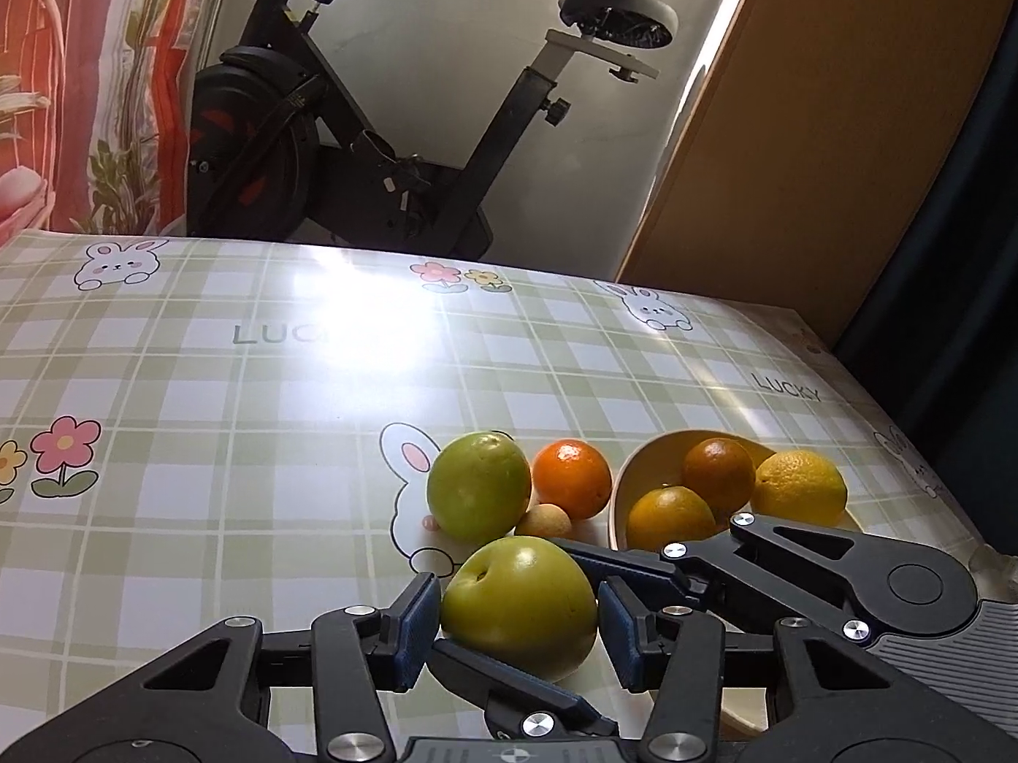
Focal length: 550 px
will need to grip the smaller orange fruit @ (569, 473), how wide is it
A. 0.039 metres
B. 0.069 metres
A
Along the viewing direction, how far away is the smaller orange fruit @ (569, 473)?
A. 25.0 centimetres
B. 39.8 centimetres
A
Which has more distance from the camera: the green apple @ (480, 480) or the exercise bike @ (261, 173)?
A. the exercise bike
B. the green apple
A
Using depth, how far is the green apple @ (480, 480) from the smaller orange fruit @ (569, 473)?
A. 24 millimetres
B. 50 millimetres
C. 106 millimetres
B
